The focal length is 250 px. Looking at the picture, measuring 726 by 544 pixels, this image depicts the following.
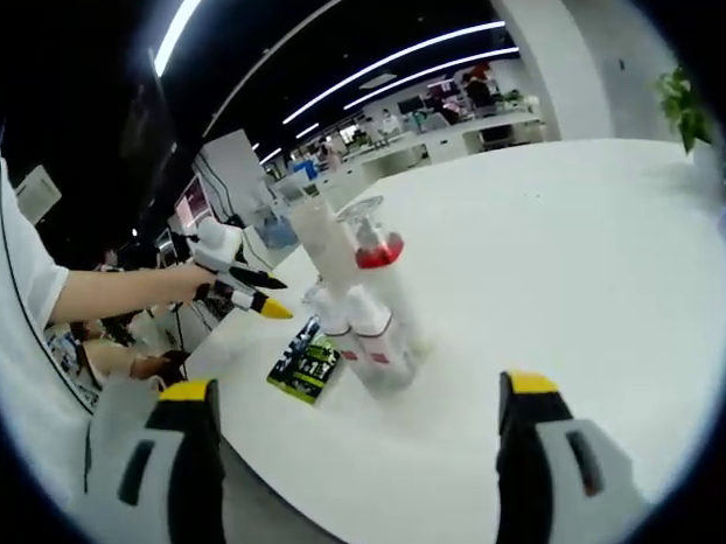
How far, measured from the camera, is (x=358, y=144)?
15.737ft

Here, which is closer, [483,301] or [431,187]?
[483,301]

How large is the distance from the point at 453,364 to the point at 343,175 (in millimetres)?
2787

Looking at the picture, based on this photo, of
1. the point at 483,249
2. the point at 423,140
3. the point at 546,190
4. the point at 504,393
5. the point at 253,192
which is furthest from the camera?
the point at 253,192

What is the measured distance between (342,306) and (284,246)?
143.10 inches

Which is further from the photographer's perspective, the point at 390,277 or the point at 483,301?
the point at 483,301

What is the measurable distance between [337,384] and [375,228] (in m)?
0.183

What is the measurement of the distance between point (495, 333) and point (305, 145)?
18.148ft

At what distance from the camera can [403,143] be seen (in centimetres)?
263.7

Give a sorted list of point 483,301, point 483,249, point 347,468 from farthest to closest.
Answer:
point 483,249 > point 483,301 > point 347,468

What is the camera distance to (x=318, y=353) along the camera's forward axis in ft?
1.032

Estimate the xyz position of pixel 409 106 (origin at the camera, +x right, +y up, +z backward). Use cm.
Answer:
(92.4, 324.7, -396.8)

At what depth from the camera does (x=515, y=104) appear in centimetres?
316.0

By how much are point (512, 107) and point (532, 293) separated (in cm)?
483.6

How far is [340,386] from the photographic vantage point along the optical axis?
0.258 metres

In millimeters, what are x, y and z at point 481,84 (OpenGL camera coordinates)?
(1928, 3005, -2726)

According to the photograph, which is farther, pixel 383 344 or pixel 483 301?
pixel 483 301

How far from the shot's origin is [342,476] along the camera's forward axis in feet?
0.528

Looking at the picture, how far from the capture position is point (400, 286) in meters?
0.204

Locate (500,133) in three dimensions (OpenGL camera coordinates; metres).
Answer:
(1.776, 1.772, -2.420)

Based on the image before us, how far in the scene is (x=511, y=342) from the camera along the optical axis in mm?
206

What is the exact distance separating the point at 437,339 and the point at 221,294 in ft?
1.020

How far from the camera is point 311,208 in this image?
210 mm
